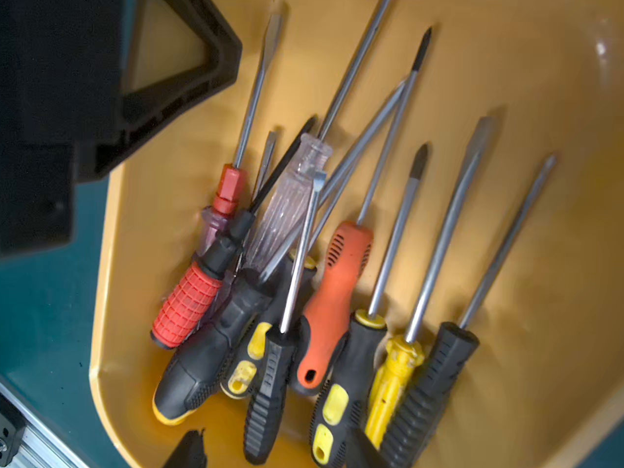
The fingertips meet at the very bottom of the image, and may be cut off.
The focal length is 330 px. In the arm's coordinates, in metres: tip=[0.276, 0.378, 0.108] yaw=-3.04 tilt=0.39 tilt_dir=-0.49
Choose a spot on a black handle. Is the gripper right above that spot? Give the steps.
Black handle: at (265, 408)
Going straight down, the gripper lands at: (311, 358)
Gap right in the picture ≈ -0.021 m
Gap up in the picture ≈ -0.026 m
Picture right, in the arm's axes = (cos(yaw), sin(yaw)) = (cos(-3.04), sin(-3.04)) = (-0.995, -0.101)
Picture up, in the arm's axes = (-sin(yaw), cos(yaw)) = (0.101, -0.995)
Move = gap right × picture right + gap up × picture up = -0.021 × (-0.995, -0.101) + (-0.026) × (0.101, -0.995) = (0.018, 0.028) m
New position = tip + move = (0.276, 0.378) + (0.018, 0.028) = (0.294, 0.406) m
Length of the move = √(0.018² + 0.028²) = 0.033 m
Lined up (within 0.02 m)? 0.033 ≥ 0.02, so no
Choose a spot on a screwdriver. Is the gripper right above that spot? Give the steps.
Screwdriver: at (337, 413)
Going straight down, the gripper lands at: (311, 358)
Gap right in the picture ≈ 0.012 m
Gap up in the picture ≈ -0.026 m
Picture right, in the arm's axes = (cos(yaw), sin(yaw)) = (cos(-3.04), sin(-3.04)) = (-0.995, -0.101)
Picture up, in the arm's axes = (-sin(yaw), cos(yaw)) = (0.101, -0.995)
Move = gap right × picture right + gap up × picture up = 0.012 × (-0.995, -0.101) + (-0.026) × (0.101, -0.995) = (-0.015, 0.025) m
New position = tip + move = (0.276, 0.378) + (-0.015, 0.025) = (0.261, 0.403) m
Length of the move = √((-0.015)² + 0.025²) = 0.029 m
Lined up (within 0.02 m)? 0.029 ≥ 0.02, so no
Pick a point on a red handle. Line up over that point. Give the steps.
Red handle: at (187, 303)
Going straight down, the gripper lands at: (311, 358)
Gap right in the picture ≈ -0.057 m
Gap up in the picture ≈ 0.023 m
Picture right, in the arm's axes = (cos(yaw), sin(yaw)) = (cos(-3.04), sin(-3.04)) = (-0.995, -0.101)
Picture up, in the arm's axes = (-sin(yaw), cos(yaw)) = (0.101, -0.995)
Move = gap right × picture right + gap up × picture up = -0.057 × (-0.995, -0.101) + 0.023 × (0.101, -0.995) = (0.059, -0.017) m
New position = tip + move = (0.276, 0.378) + (0.059, -0.017) = (0.335, 0.361) m
Length of the move = √(0.059² + (-0.017)²) = 0.061 m
Lined up before moving (within 0.02 m)? 0.061 ≥ 0.02, so no
